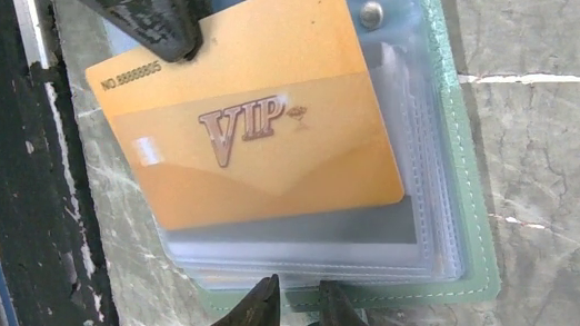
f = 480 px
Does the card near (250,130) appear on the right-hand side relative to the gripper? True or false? false
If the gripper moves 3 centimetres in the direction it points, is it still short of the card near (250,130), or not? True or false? false
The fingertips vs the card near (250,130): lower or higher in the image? lower
